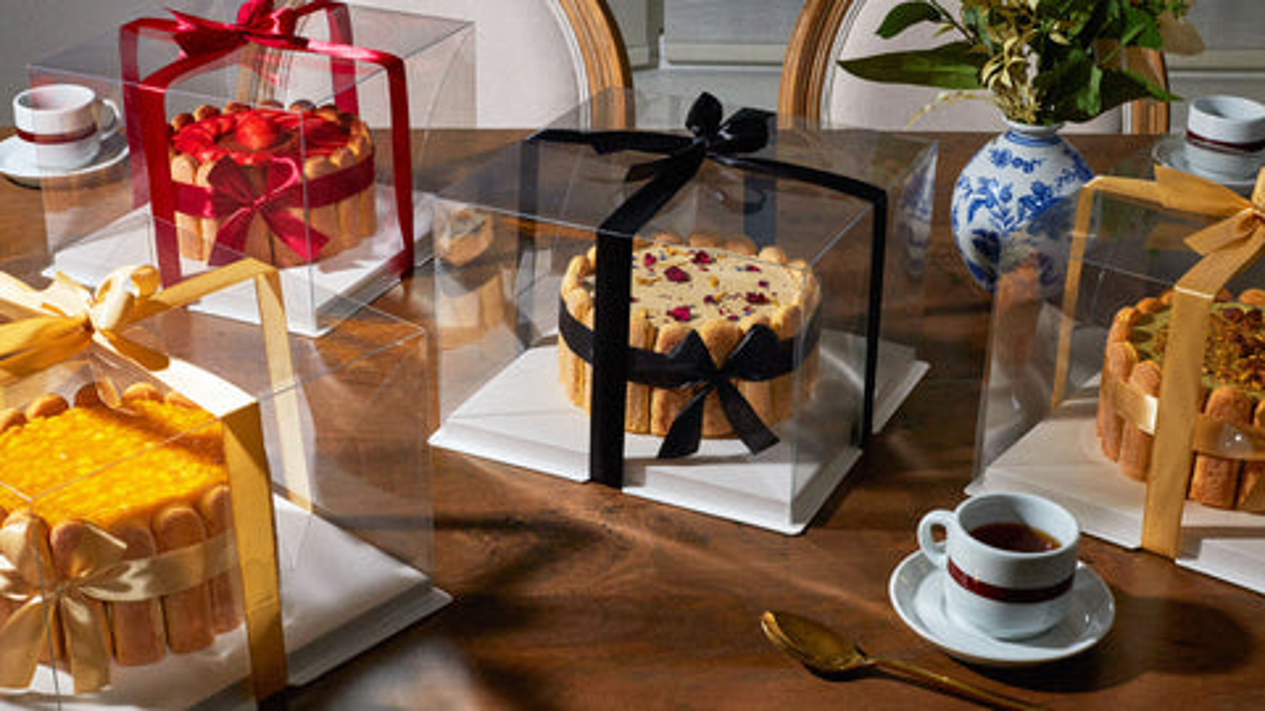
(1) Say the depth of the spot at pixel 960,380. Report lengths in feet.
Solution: 5.8 feet
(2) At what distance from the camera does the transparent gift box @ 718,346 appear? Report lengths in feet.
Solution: 5.3 feet
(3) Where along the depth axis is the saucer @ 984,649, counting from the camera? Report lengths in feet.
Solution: 4.8 feet
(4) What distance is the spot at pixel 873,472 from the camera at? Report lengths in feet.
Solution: 5.5 feet
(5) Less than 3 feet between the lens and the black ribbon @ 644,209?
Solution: no
